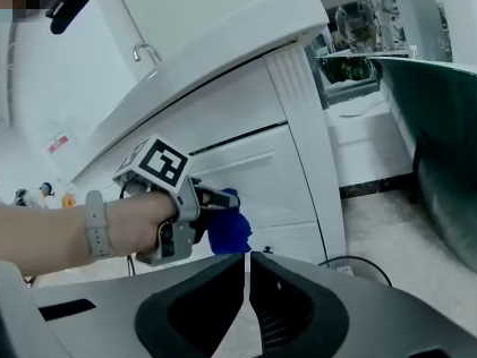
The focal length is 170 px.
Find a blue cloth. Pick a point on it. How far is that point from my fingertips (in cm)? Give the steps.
Where the fingertips would meet: at (231, 249), depth ≈ 10.7 cm
Blue cloth: at (230, 231), depth ≈ 27.0 cm
Ahead = object depth − fingertip depth = 27.0 − 10.7 = 16.3 cm
Right of the fingertips ≈ -1.3 cm
Down from the fingertips ≈ 5.1 cm
Straight-line distance = √(ahead² + right² + down²) = √(16.3² + (-1.3)² + 5.1²) = 17.1 cm
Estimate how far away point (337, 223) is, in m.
0.319
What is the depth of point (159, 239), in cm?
18.7
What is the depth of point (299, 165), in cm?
26.5
